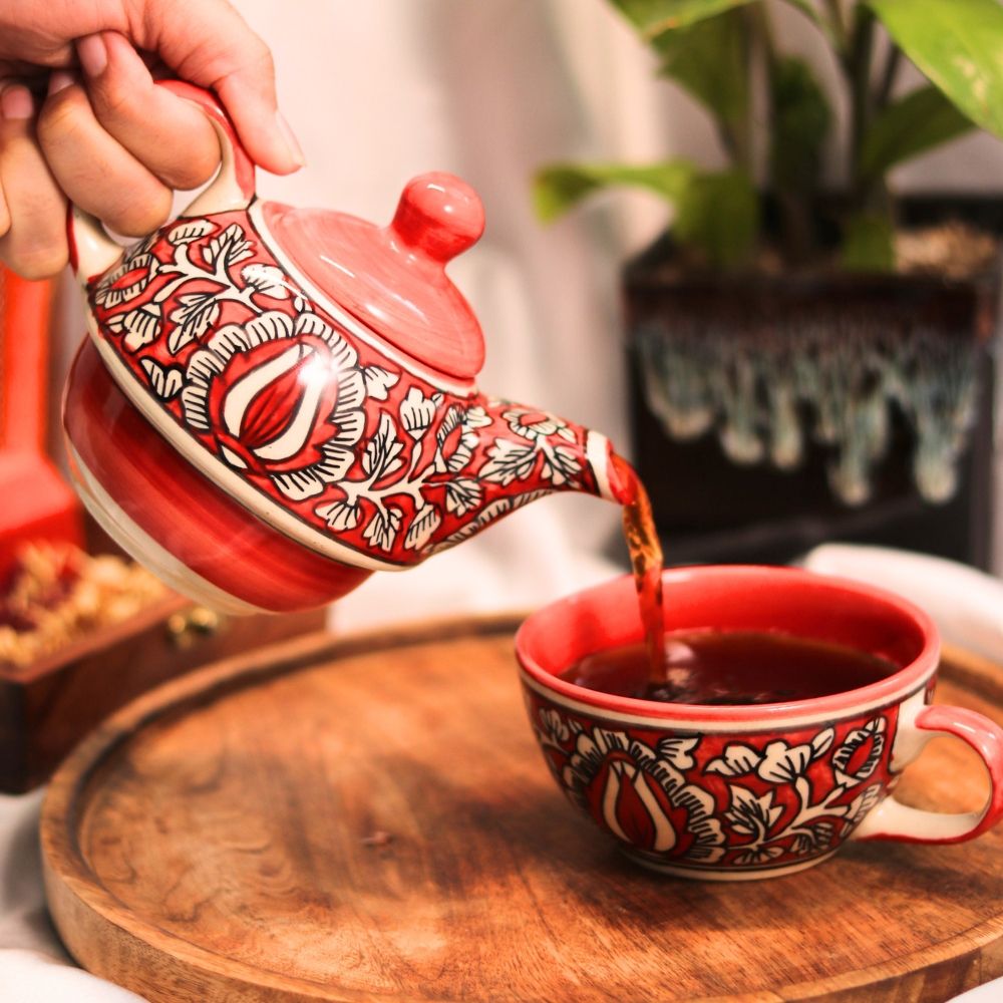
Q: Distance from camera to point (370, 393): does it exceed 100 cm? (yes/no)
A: no
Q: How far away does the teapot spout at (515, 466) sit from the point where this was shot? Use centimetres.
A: 52.9 cm
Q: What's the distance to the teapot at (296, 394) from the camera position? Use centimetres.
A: 50.1 cm
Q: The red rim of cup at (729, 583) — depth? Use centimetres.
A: 59.8 cm
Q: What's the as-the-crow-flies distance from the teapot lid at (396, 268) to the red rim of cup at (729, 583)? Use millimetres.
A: 144 mm
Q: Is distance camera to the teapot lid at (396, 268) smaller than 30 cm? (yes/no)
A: no
